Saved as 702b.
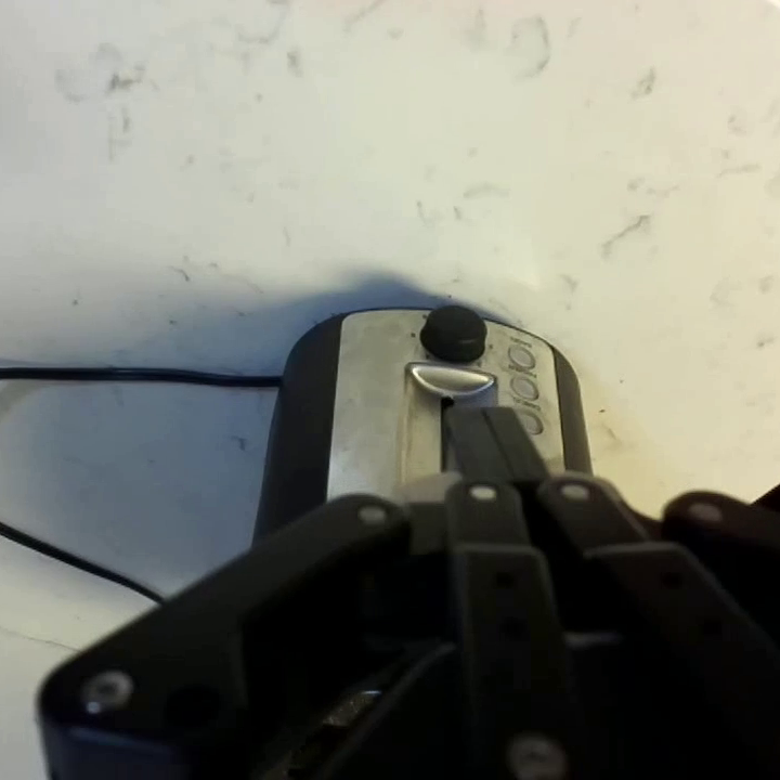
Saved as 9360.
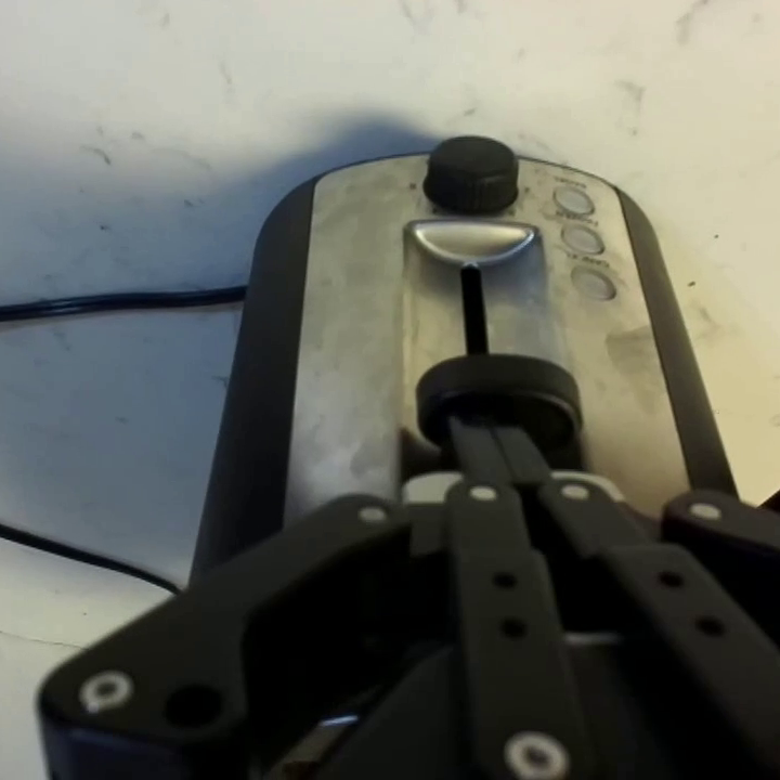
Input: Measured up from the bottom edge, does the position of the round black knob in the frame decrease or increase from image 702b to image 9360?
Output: increase
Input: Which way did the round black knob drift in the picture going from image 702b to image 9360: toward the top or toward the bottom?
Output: toward the top
